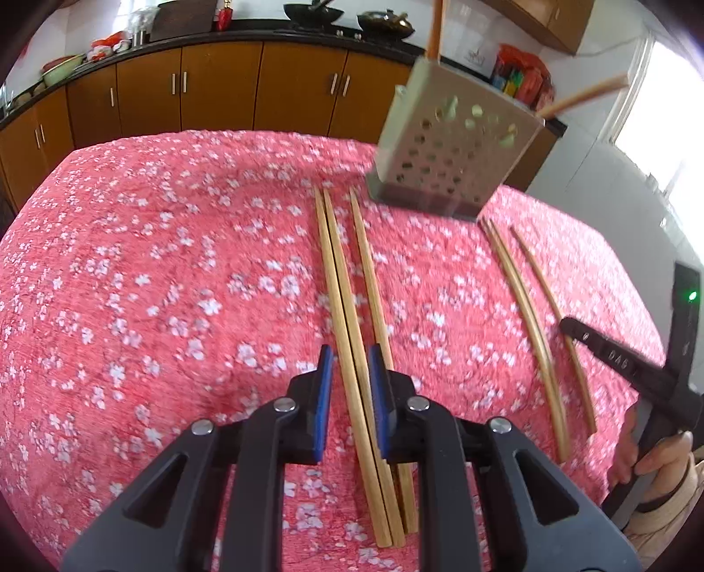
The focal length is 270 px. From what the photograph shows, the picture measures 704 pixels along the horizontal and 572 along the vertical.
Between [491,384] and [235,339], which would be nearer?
[235,339]

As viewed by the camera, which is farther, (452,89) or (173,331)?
(452,89)

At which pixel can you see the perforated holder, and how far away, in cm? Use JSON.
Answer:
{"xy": [449, 149], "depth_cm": 20.4}

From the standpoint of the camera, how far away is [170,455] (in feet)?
0.162

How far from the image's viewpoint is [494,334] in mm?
187

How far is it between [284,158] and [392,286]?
0.187 metres

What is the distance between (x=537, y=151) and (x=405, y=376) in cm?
209.2

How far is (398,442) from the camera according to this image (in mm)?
66

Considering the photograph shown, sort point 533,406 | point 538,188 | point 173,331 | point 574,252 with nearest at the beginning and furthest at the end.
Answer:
point 173,331, point 533,406, point 574,252, point 538,188

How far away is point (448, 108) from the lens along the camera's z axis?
169 mm

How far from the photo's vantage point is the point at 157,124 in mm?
902

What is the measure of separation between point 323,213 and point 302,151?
12.1 centimetres

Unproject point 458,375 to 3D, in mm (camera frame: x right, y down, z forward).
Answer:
(69, 57, 158)

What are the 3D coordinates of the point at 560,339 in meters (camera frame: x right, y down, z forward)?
(0.208, 0.052, 0.205)

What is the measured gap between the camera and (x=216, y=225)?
0.184 metres

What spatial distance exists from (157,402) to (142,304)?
63mm

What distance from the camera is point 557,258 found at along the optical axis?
309 mm

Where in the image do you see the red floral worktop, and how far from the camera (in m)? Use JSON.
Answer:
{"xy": [154, 272], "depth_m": 0.146}

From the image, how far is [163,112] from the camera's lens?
865mm
